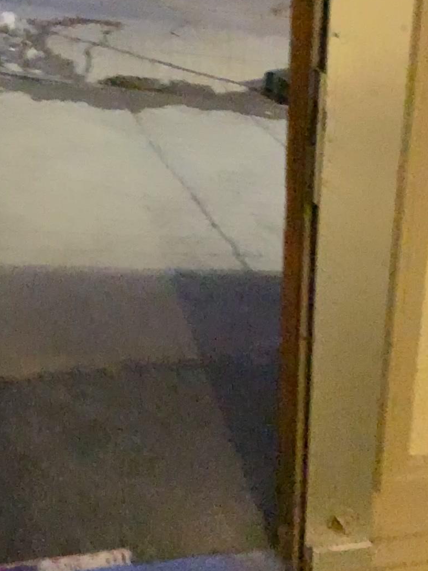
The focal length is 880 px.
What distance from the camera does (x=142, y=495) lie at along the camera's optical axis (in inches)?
83.6

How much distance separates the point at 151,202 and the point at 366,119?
8.36 ft

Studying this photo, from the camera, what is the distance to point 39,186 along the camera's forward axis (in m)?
4.15

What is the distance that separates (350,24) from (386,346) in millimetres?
596

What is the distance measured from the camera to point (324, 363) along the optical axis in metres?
1.62

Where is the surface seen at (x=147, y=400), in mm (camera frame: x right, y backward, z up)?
(-187, -2471, -321)

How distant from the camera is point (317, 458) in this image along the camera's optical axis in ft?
5.66

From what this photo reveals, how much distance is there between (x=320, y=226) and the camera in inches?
57.7

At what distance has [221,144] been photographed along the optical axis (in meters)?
4.61

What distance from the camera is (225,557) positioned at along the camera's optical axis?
195 centimetres

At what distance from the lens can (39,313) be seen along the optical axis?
2.94 metres

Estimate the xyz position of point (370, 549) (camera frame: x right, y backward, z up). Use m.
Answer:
(0.31, -1.85, -0.53)

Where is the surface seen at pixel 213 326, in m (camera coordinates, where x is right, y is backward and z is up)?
(0.00, -2.84, -0.13)

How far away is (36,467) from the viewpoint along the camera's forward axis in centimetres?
222
